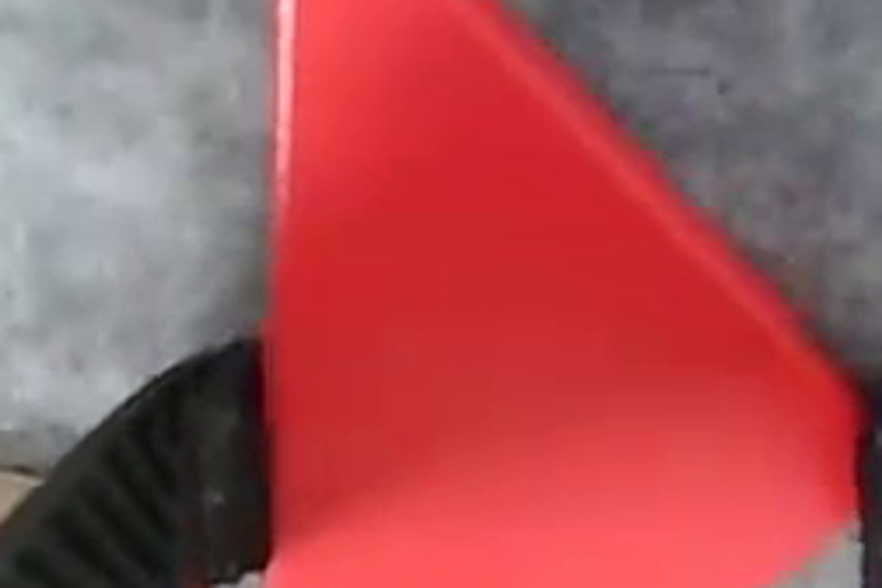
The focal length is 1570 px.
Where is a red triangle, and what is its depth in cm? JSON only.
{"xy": [561, 439], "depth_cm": 11.6}
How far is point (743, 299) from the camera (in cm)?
11.2
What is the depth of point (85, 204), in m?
0.118
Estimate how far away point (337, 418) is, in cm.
11.4
